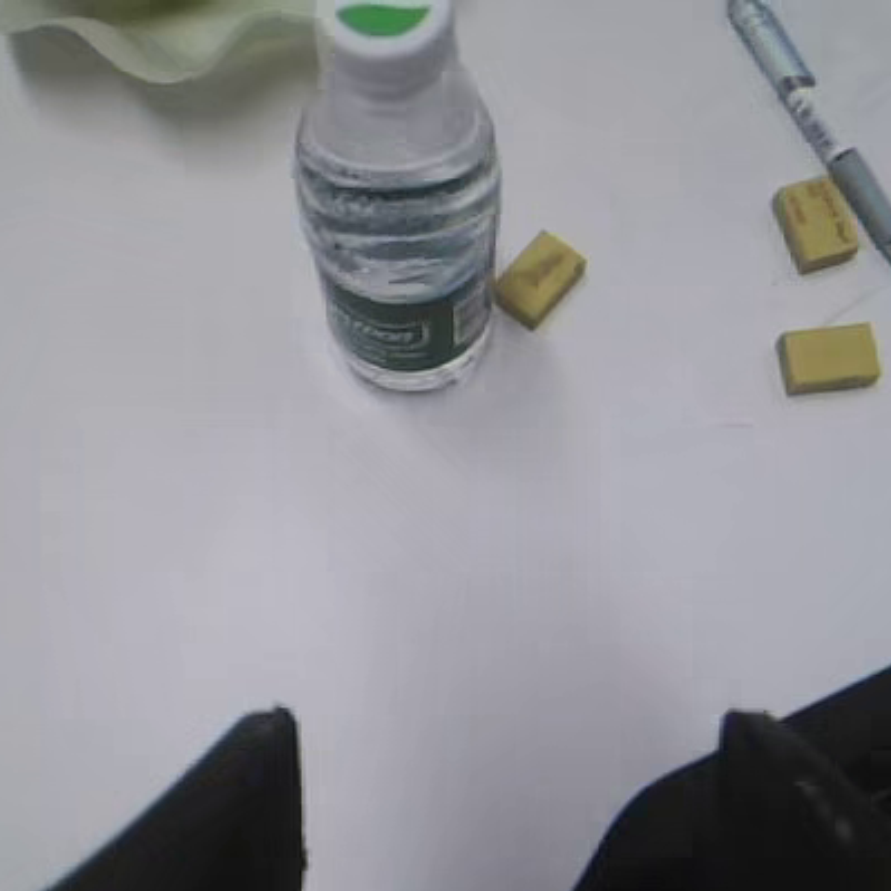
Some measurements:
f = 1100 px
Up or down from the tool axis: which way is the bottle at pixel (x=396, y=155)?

up

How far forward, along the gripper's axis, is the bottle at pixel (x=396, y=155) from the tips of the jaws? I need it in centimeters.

18.3

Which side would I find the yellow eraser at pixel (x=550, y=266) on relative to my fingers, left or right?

right

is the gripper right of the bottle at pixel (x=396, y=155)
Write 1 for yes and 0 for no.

1

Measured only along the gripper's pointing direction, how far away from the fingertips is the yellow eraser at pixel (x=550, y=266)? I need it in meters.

0.303

